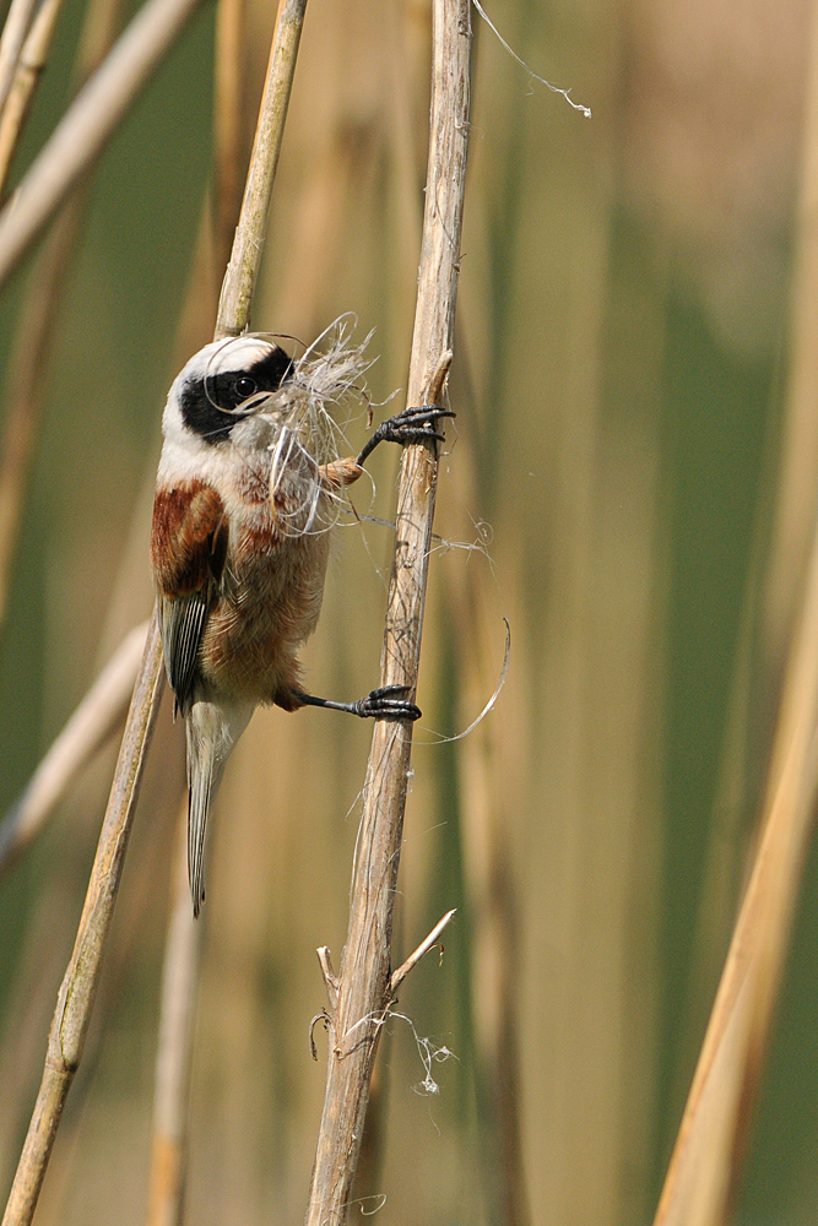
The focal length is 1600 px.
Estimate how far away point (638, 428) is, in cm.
41.6
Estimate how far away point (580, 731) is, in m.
0.402
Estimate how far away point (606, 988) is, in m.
0.409
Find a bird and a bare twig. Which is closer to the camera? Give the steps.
Bird: pixel (248, 554), depth ≈ 31.3 cm
Bare twig: pixel (418, 953), depth ≈ 24.7 cm
Comparison: 24.7 < 31.3
Closer: bare twig
